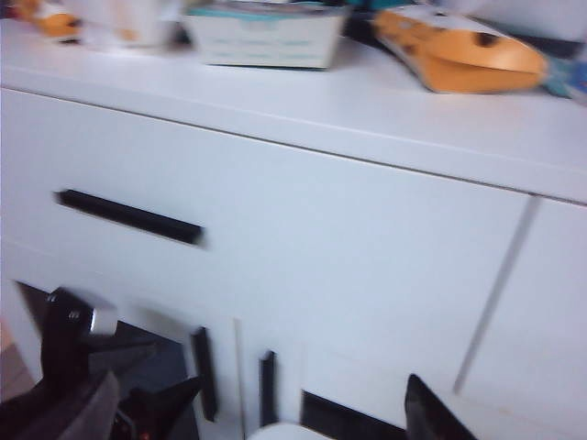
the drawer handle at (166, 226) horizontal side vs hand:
Left.
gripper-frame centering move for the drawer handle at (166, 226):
Left by 0.105 m, then down by 0.105 m.
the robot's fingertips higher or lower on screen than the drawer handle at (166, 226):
Lower.
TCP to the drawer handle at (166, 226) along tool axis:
0.227 m.
